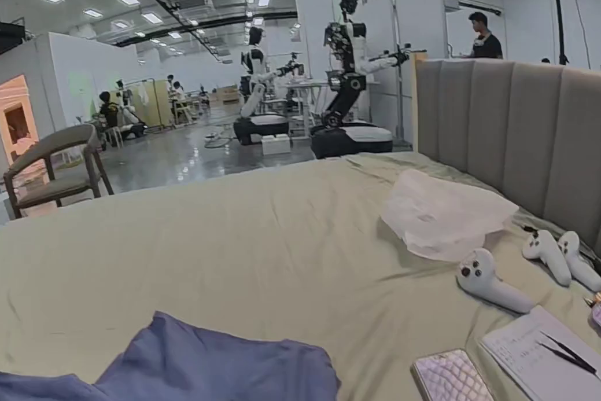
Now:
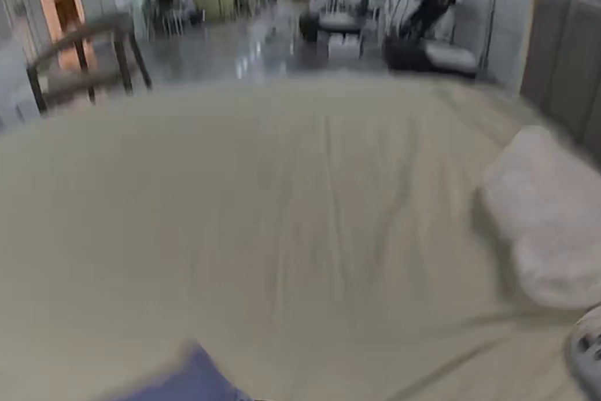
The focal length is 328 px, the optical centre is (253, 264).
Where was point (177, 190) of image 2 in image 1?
[177, 250]
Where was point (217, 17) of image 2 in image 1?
[158, 127]
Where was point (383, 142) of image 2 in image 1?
[312, 203]
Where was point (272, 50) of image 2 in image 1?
[210, 154]
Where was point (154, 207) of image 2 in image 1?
[163, 261]
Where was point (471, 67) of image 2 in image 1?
[386, 138]
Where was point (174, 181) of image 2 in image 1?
[173, 245]
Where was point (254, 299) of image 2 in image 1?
[246, 294]
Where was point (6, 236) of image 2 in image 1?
[41, 292]
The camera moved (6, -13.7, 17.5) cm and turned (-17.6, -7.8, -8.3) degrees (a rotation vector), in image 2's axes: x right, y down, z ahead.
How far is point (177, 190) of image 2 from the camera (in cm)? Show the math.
In image 1: (177, 250)
Lens distortion: small
With the camera's turn undone = (177, 250) rotated by (17.6, 7.8, 8.3) degrees = (230, 138)
Parallax in x = 230 - 177 = 53 px
Pixels from centre = 230 - 253 = -23 px
Depth = (focal length * move right - pixels from centre * move ahead) / parallax = (328 * 6 - (-23) * 17.5) / 53 = (1968 - (-402.5)) / 53 = 2370.5 / 53 = 44.7 cm
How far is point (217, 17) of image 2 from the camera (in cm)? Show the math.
In image 1: (158, 127)
Lens distortion: too large to triangulate
Depth by eye: about 565.3 cm
